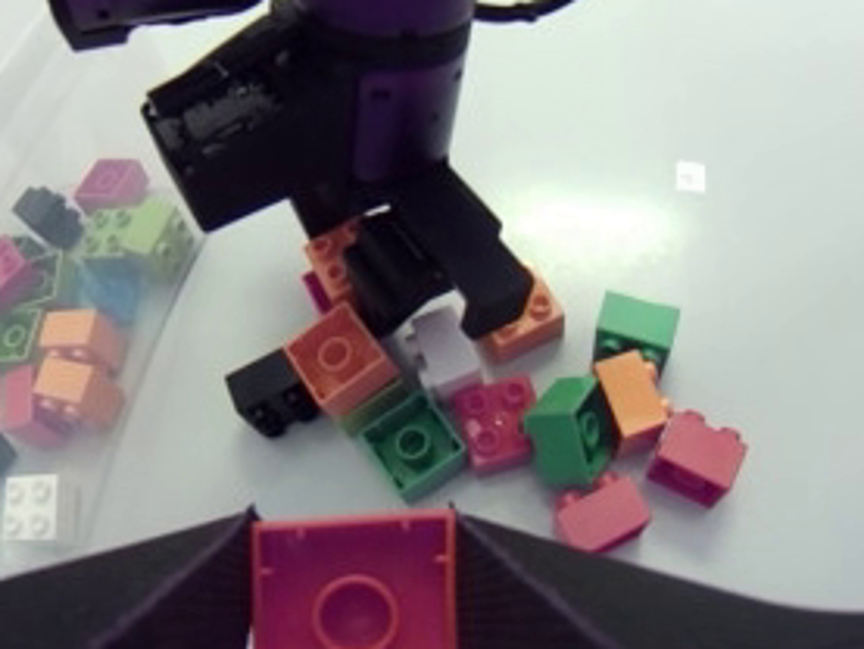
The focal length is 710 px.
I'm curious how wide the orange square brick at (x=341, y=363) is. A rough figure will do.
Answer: 32 millimetres
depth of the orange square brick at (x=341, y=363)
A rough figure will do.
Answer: 281 millimetres
